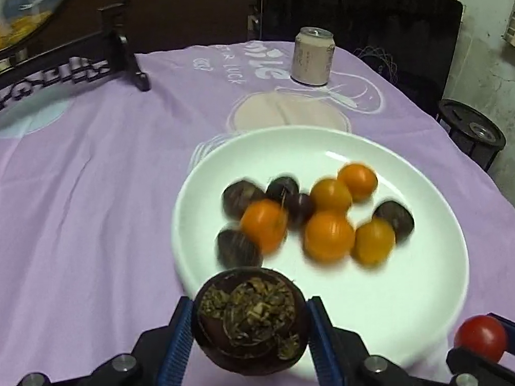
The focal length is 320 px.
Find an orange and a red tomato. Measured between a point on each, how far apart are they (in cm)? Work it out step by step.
Orange: at (327, 234), depth ≈ 23.1 cm
Red tomato: at (480, 333), depth ≈ 11.9 cm
Gap in the image plane ≈ 7.4 cm
Depth gap = 23.1 − 11.9 = 11.2 cm
Distance = √(gap in the image plane² + depth gap²) = √(7.4² + 11.2²) = 13.4 cm
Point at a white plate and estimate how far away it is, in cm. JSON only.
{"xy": [403, 306], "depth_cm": 22.9}
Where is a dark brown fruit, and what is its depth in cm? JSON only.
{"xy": [250, 318], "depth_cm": 10.3}
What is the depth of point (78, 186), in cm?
29.5
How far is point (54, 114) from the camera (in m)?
0.40
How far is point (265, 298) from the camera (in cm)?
10.8
